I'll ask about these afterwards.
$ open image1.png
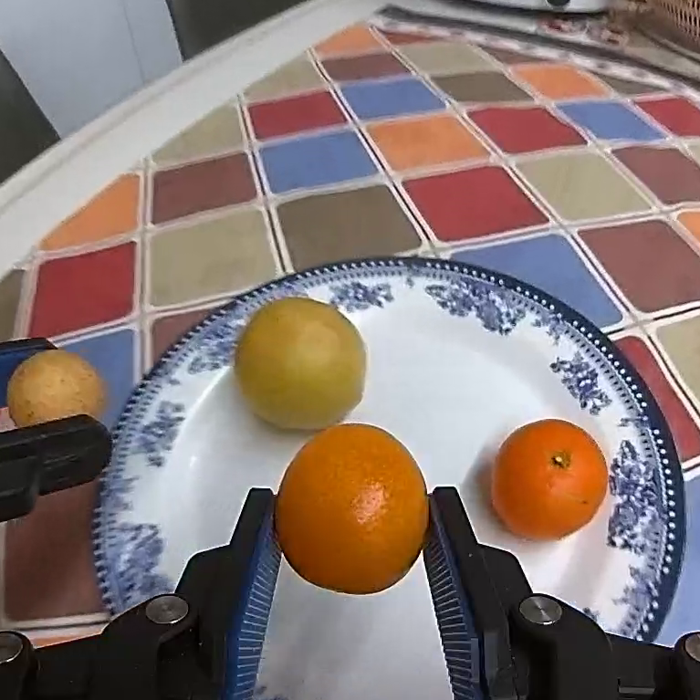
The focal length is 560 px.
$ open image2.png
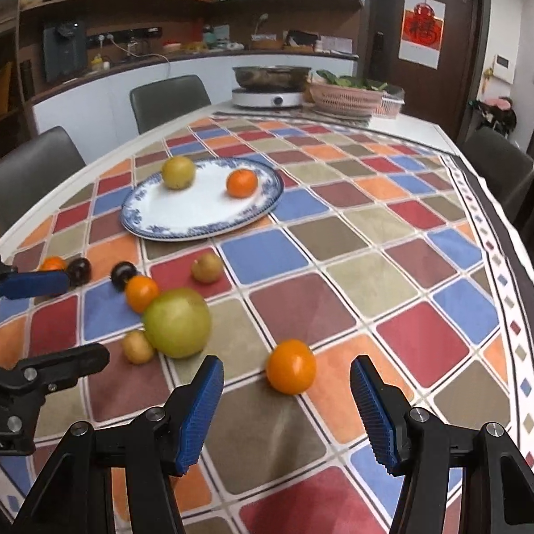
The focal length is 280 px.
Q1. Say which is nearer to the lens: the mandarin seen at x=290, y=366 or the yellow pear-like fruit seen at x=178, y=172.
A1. the mandarin

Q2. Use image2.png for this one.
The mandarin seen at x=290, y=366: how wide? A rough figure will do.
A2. approx. 32 millimeters

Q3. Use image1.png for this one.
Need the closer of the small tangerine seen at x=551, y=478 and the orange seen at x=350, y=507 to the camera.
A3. the orange

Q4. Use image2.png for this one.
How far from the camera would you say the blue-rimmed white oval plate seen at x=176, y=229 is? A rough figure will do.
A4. approx. 276 millimeters

